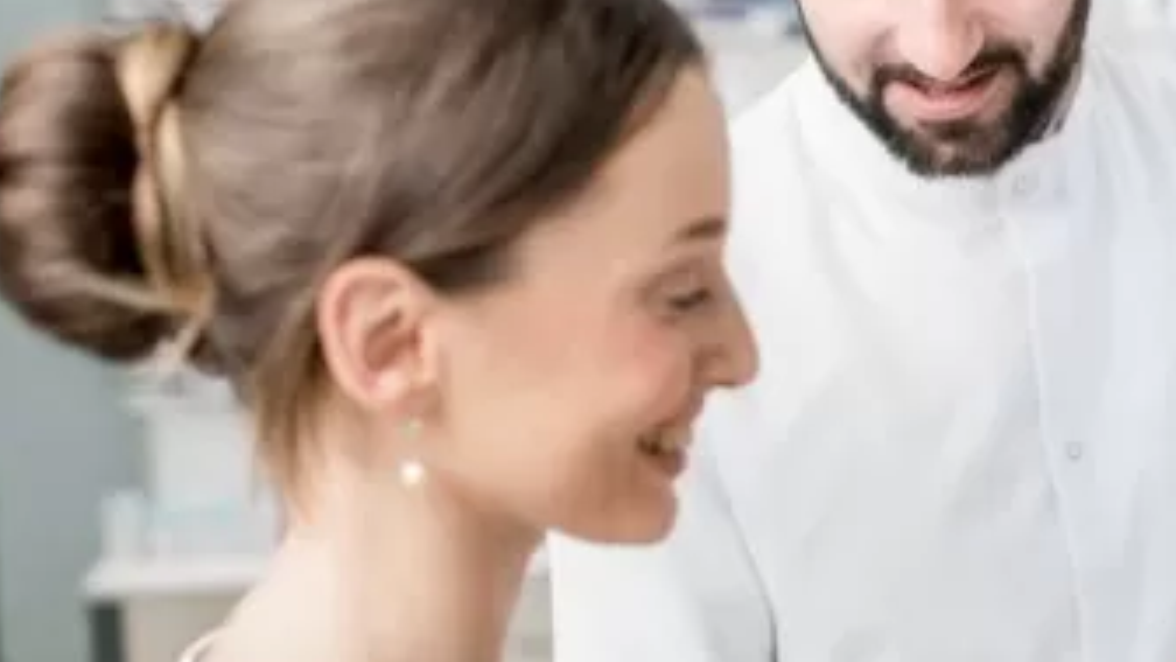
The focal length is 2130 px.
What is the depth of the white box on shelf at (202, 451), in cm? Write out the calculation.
Edge pixels: (192, 371), (192, 512)
Actual size ≈ 19.4 cm
Size in the image = 512 - 371 = 141 px
Distance from the camera = focal length * actual size / size in the image = 2130 * 19.4 / 141 = 293.1 cm
